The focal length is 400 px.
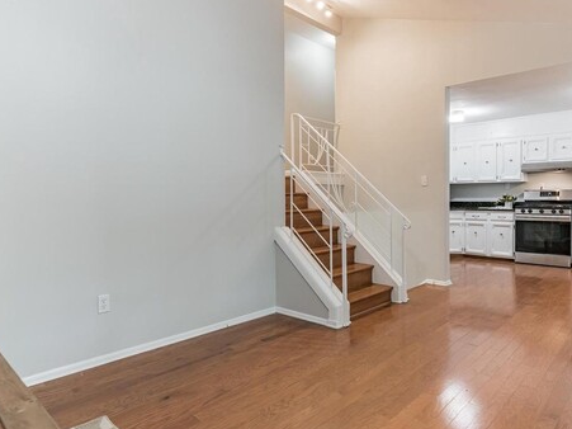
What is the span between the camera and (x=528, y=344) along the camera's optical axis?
9.54ft

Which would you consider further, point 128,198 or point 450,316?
point 450,316

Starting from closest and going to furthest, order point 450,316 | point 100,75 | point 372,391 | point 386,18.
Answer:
point 372,391
point 100,75
point 450,316
point 386,18

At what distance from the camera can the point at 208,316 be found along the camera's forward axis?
3.41 m

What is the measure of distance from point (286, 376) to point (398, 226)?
2.96 metres

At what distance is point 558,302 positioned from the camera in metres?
4.00

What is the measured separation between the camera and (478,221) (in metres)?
6.80

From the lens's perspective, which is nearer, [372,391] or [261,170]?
[372,391]

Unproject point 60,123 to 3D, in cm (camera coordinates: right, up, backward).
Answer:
(-140, 57, -261)

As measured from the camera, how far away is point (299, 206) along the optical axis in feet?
15.4

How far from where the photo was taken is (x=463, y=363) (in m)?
2.62

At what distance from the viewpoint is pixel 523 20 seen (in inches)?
158

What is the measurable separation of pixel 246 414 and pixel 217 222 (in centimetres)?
168

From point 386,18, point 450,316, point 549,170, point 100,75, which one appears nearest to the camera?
point 100,75

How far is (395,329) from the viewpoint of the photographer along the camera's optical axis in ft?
11.0

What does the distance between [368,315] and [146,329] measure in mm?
1925

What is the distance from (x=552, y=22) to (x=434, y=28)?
1324mm

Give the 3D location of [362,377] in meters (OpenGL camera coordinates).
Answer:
(0.48, -1.00, -2.48)

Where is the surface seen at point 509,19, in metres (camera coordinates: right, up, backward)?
(2.39, 2.08, -4.08)

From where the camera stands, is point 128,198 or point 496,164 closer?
point 128,198

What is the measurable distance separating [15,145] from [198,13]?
1.70 metres

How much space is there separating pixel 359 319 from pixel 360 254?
919mm

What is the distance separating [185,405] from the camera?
2252mm
